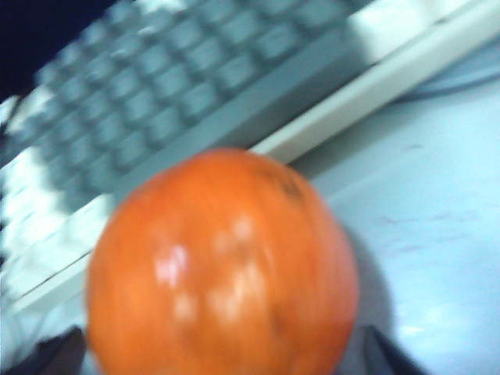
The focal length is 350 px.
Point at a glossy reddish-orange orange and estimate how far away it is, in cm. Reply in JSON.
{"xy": [223, 265], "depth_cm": 7.7}
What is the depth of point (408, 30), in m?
0.12
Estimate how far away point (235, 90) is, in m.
0.14
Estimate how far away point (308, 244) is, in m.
0.09
